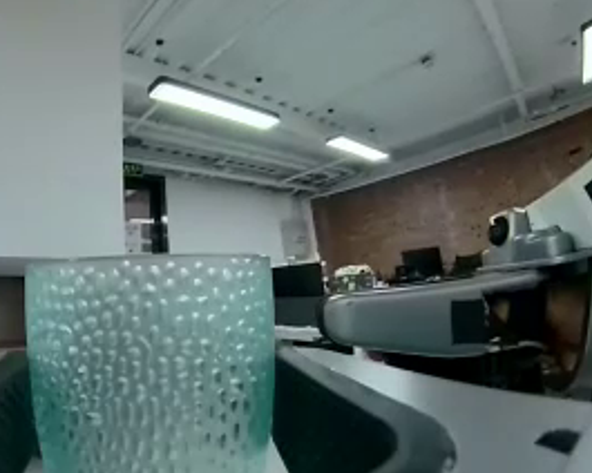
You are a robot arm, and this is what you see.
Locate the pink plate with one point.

pink plate not found

